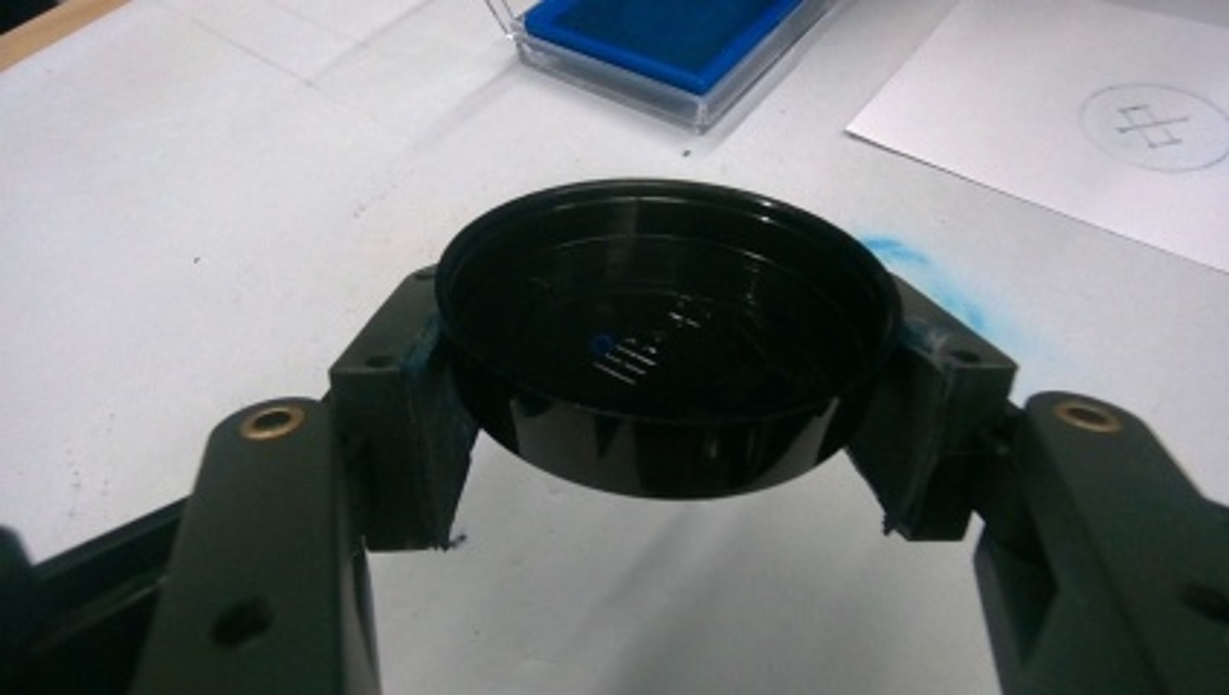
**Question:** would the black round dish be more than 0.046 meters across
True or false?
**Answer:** true

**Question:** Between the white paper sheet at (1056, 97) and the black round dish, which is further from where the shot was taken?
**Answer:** the white paper sheet

